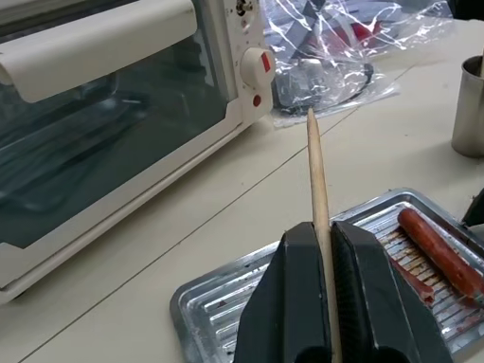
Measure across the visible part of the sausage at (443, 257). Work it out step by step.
Physical span ~ 8.9 cm
Edge pixels: (399, 213), (480, 294)
Span in the image = sqrt((480 - 399)**2 + (294 - 213)**2) = 115 px
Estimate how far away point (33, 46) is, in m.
0.206
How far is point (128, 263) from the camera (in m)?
0.322
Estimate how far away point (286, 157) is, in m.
0.421
